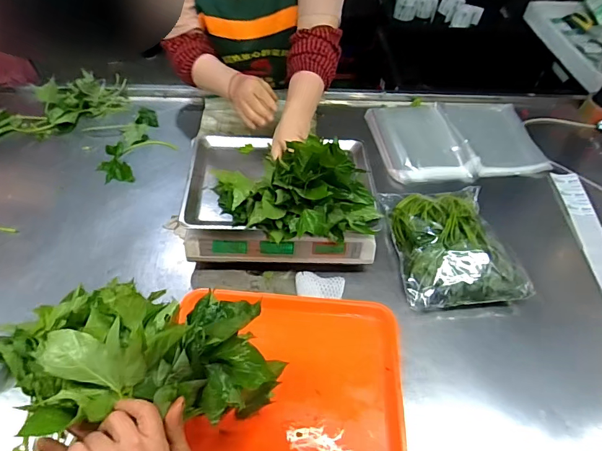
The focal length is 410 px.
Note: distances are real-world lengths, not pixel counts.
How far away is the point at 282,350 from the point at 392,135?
62.7 cm

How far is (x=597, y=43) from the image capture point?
1.03 metres

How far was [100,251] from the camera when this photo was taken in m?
0.76

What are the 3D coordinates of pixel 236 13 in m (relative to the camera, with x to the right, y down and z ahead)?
(-0.134, -0.438, 0.856)

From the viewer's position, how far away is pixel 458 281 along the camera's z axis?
26.84 inches

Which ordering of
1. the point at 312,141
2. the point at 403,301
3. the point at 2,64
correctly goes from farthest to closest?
the point at 2,64 → the point at 403,301 → the point at 312,141

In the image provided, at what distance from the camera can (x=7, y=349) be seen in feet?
1.86

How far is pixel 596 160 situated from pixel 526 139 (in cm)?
17.0

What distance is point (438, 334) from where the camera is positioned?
2.237ft

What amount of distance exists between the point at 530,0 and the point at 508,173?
689 millimetres

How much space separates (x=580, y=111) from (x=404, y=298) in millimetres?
634

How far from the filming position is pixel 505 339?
70.7cm

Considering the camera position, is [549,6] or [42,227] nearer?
[42,227]

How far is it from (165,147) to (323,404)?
69.0 centimetres

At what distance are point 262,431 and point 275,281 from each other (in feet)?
0.97

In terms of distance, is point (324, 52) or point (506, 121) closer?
point (324, 52)

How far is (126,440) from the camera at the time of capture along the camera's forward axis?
352 mm

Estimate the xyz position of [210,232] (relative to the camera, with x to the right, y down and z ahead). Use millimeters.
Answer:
(-151, 12, 689)

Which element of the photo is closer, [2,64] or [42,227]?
[42,227]

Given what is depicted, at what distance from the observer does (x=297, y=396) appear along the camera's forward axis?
0.51 metres

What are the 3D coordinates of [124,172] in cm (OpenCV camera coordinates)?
(-38.3, -11.5, 89.7)

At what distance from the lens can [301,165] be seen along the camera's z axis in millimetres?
657

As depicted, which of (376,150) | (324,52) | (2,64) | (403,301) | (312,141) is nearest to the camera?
(312,141)
